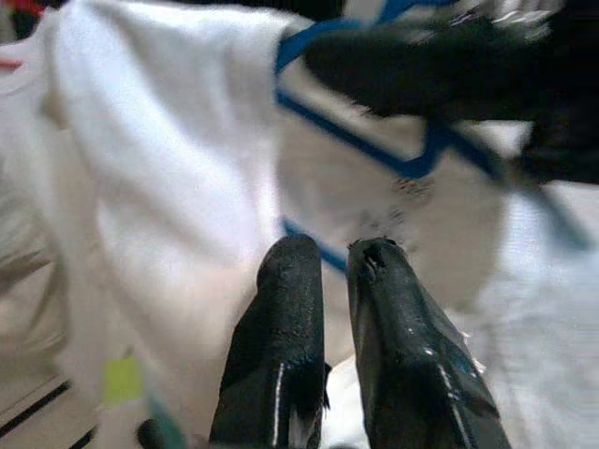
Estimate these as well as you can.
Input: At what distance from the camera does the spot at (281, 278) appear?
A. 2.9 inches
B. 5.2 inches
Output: A.
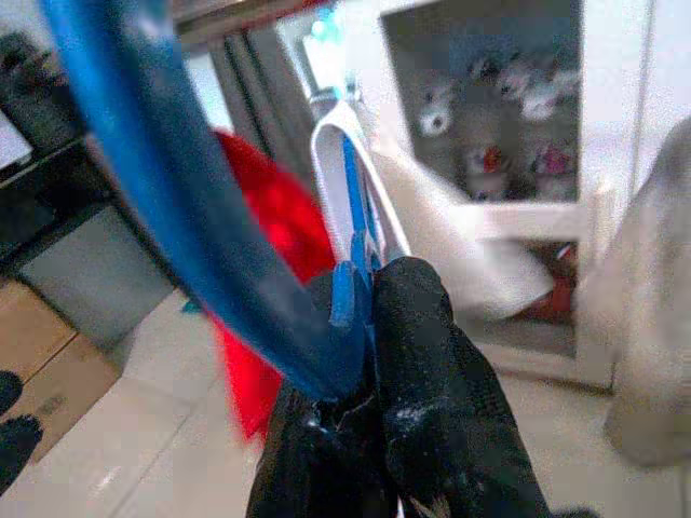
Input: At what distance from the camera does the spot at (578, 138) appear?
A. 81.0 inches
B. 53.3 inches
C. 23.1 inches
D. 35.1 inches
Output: C.
